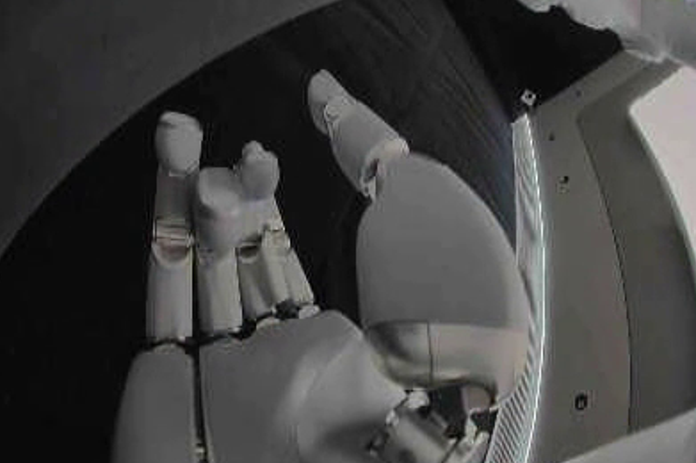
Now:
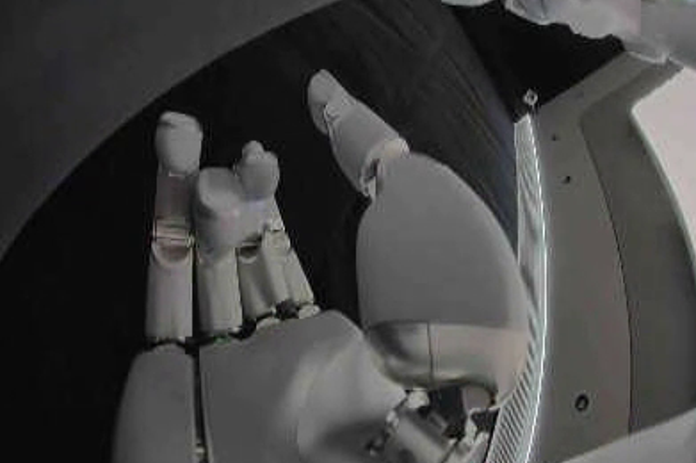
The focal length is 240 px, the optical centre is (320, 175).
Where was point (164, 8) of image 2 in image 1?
[160, 9]
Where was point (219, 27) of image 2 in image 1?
[215, 28]
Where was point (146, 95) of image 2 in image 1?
[143, 96]
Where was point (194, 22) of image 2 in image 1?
[190, 23]
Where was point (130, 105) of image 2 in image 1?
[127, 107]
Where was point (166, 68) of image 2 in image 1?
[162, 69]
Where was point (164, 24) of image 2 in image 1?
[160, 25]
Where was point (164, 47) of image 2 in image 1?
[160, 48]
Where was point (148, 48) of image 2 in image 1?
[144, 50]
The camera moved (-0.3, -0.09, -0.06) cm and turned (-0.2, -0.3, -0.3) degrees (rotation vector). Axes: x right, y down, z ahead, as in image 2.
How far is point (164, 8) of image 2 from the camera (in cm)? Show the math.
Match in image 1: (160, 9)
Lens distortion: too large to triangulate
Estimated depth ≈ 17.7 cm
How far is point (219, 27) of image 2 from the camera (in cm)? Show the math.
Match in image 1: (215, 28)
Lens distortion: too large to triangulate
Estimated depth ≈ 27.5 cm
